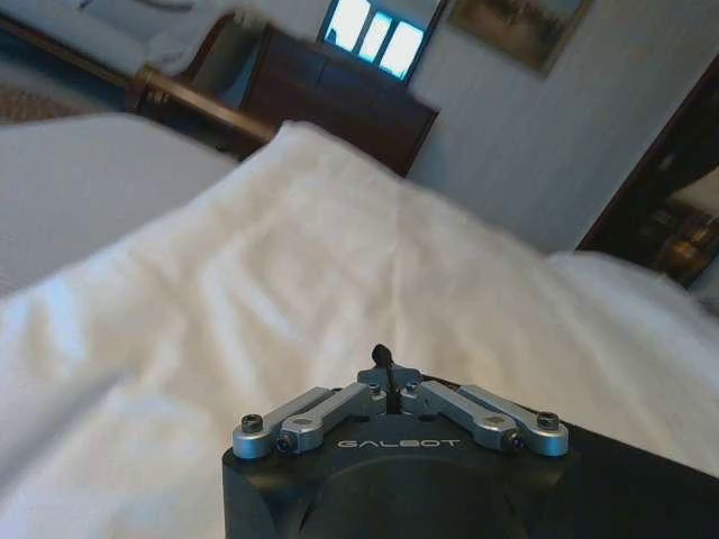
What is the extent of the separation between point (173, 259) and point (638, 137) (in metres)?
3.673

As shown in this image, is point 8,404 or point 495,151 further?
point 495,151

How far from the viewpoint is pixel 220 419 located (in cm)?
28.3

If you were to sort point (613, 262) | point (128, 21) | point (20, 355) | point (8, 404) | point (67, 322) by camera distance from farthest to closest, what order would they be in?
point (128, 21), point (613, 262), point (67, 322), point (20, 355), point (8, 404)

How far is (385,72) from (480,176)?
1022 millimetres

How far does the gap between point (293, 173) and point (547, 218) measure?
3.012 meters

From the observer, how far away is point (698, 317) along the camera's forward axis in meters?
1.271

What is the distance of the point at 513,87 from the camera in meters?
3.094

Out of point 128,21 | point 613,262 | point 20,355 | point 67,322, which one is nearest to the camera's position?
point 20,355

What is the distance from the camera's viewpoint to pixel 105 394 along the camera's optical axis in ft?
0.848

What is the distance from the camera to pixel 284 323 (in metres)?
0.408

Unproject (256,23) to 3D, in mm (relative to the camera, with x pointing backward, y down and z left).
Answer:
(-2478, -1420, 594)

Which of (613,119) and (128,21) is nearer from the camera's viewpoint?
(128,21)

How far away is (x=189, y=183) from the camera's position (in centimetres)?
104.8

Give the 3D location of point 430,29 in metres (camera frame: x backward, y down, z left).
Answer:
(-2.946, -1.642, -0.457)

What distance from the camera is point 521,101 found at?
312.8 cm

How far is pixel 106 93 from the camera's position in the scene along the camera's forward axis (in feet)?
9.208

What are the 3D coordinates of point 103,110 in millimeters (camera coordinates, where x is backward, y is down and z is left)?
(-2541, -953, 1492)

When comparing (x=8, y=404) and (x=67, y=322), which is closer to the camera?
(x=8, y=404)

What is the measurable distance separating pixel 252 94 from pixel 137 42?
2.345 feet

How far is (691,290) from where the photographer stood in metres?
2.343

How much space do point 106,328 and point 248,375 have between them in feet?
0.338

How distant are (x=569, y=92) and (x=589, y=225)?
1017 mm
